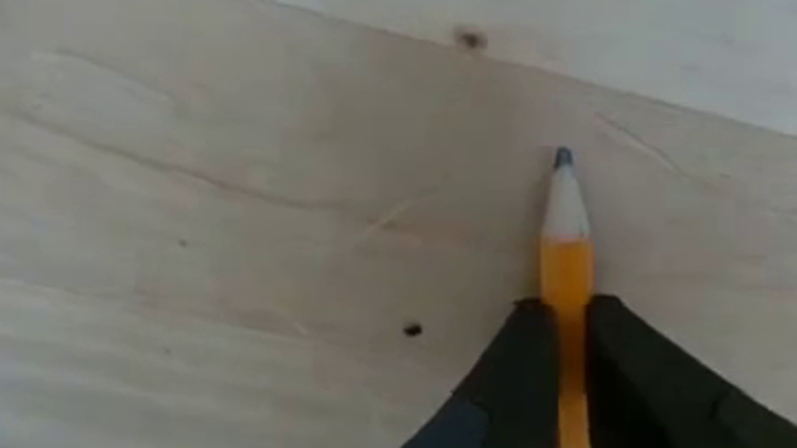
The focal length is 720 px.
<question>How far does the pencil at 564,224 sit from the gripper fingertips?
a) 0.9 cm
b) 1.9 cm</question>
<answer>b)</answer>
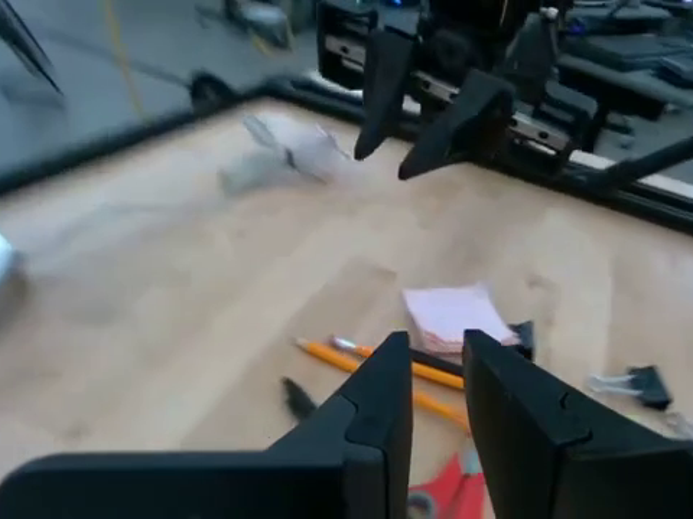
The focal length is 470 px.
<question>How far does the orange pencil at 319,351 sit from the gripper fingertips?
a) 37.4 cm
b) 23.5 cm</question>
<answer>b)</answer>
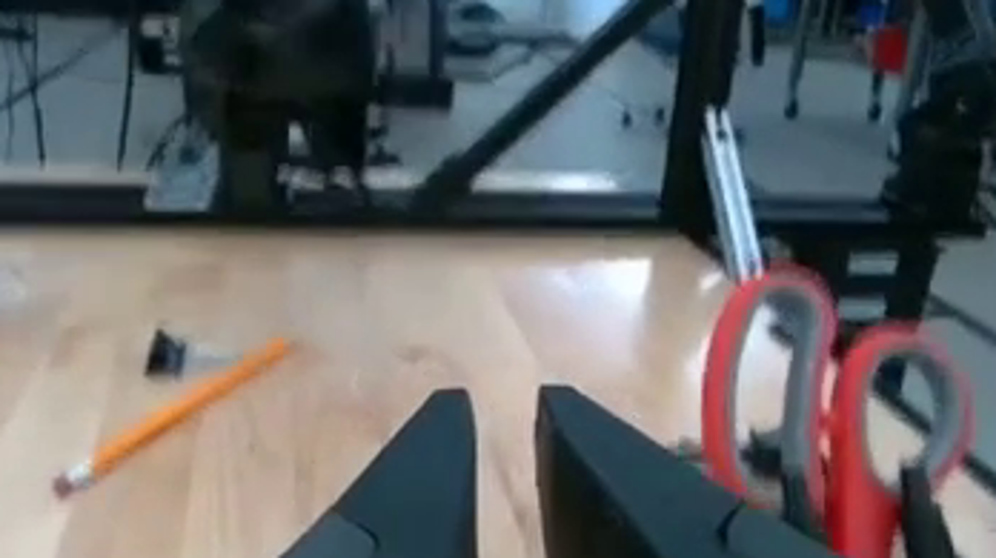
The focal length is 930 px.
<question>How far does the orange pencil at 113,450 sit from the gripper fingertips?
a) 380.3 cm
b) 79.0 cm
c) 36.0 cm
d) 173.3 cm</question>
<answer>c)</answer>
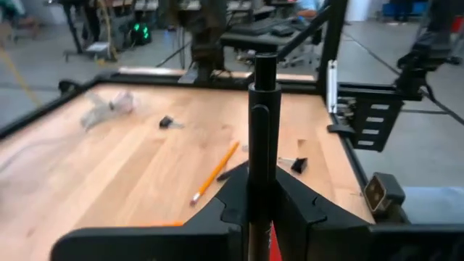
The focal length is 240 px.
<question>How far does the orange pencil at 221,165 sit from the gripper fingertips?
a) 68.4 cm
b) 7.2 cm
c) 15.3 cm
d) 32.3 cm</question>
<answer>d)</answer>
